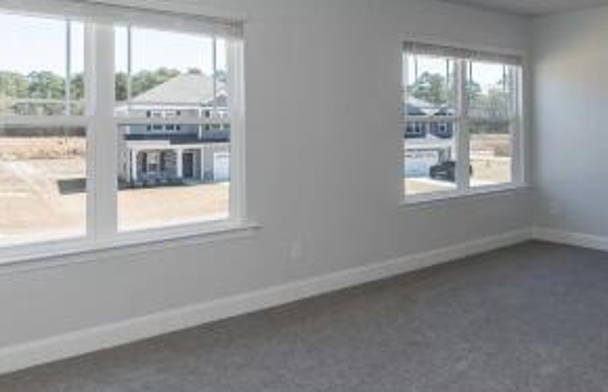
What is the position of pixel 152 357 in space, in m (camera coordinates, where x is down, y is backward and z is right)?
(0.86, -3.87, -0.80)

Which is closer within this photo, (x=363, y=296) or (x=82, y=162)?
(x=82, y=162)

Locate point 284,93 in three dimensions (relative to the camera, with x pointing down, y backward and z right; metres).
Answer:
(-0.75, -4.68, -0.13)

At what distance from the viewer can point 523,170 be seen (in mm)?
6576

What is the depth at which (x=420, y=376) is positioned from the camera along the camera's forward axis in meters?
3.38

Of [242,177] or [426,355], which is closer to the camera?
[426,355]

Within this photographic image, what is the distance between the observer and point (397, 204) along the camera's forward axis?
5442mm

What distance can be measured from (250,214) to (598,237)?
3548mm

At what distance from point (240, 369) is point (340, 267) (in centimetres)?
168

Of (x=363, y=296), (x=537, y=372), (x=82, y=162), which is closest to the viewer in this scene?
(x=537, y=372)

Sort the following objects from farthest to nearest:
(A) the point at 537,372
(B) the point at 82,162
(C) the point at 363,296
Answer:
(C) the point at 363,296, (B) the point at 82,162, (A) the point at 537,372

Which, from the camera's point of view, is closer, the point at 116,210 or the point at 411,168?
the point at 116,210

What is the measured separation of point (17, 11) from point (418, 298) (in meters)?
3.12

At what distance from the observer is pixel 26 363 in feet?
12.5

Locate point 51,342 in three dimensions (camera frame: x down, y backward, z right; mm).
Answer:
(768, -3899, -1338)

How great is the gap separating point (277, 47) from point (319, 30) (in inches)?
16.1

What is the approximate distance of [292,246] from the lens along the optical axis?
4839mm

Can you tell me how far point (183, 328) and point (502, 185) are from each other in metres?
3.59

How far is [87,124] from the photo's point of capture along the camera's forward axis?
400 cm

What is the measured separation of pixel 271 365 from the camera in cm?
364

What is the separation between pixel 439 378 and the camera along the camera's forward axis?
3338 millimetres

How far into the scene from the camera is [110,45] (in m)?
4.01

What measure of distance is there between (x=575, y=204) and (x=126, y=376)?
4.54 metres
